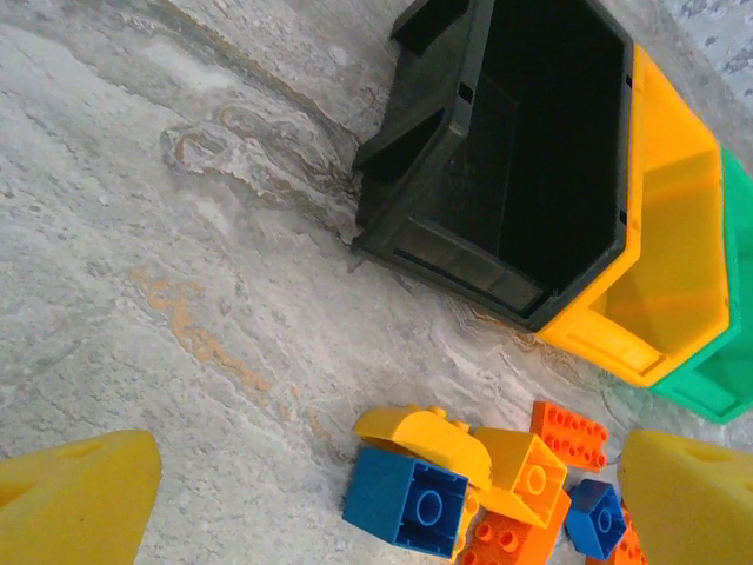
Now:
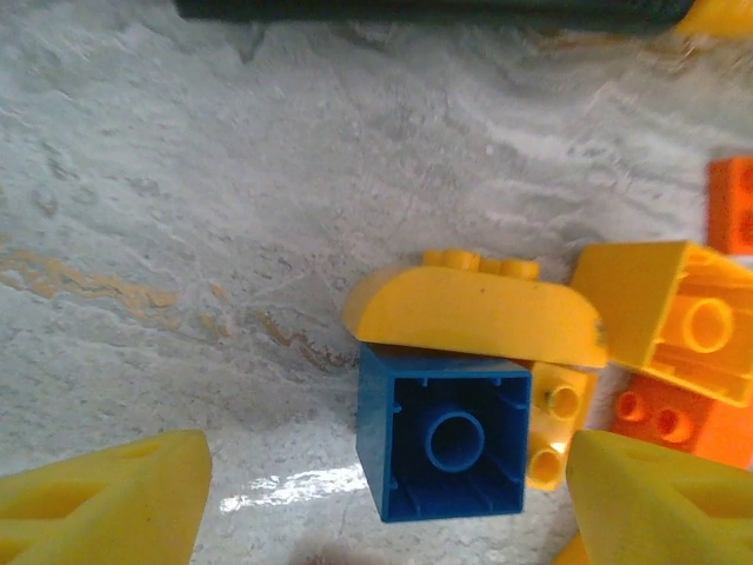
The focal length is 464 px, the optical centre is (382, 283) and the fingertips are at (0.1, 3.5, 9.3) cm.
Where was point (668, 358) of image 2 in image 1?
[520, 491]
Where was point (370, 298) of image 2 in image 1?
[401, 418]
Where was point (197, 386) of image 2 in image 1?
[261, 448]
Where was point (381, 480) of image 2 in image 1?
[393, 521]
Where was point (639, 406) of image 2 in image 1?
[490, 531]
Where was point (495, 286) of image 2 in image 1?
[453, 431]
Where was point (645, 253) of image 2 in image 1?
[512, 436]
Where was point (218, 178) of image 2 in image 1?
[316, 326]
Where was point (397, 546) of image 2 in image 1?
out of view
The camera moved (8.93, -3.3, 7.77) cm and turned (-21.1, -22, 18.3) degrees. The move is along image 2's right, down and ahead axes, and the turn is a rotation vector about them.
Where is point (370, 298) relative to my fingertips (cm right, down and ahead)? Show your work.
Match in image 1: (401, 418)
Lens distortion: small
Corrected for the turn = (401, 418) rotated by (21.1, 22, -18.3) degrees = (605, 205)
Disparity in x = 605 - 370 = 235 px
Pixels from centre = 605 - 382 = 223 px
Depth = (focal length · move right - pixels from centre · move ahead) / disparity = (464 · 8.93 - 223 · 7.77) / 235 = (4143.52 - 1732.71) / 235 = 2410.81 / 235 = 10.3 cm
Right of the camera = (x - centre x) · depth / focal length = (370 - 382) · 10.3 / 464 = -0.3 cm
Down from the camera = (y - centre y) · depth / focal length = (298 - 283) · 10.3 / 464 = 0.3 cm
Offset = (right, down, depth) - fingertips = (-0.3, 0.3, 10.3) - (0.1, 3.5, 9.3) = (-0.4, -3.2, 1.0) cm
Between the fingers? no
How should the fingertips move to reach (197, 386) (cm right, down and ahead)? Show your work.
Match in image 1: (261, 448)
Lens distortion: small
Corrected for the turn = (261, 448) rotated by (21.1, 22, -18.3) degrees = (470, 270)
Disparity in x = 470 - 197 = 273 px
Pixels from centre = 470 - 382 = 88 px
Depth = (focal length · move right - pixels from centre · move ahead) / disparity = (464 · 8.93 - 88 · 7.77) / 273 = (4143.52 - 683.76) / 273 = 3459.76 / 273 = 12.7 cm
Right of the camera = (x - centre x) · depth / focal length = (197 - 382) · 12.7 / 464 = -5.1 cm
Down from the camera = (y - centre y) · depth / focal length = (386 - 283) · 12.7 / 464 = 2.8 cm
Offset = (right, down, depth) - fingertips = (-5.1, 2.8, 12.7) - (0.1, 3.5, 9.3) = (-5.2, -0.7, 3.4) cm
Between the fingers? no
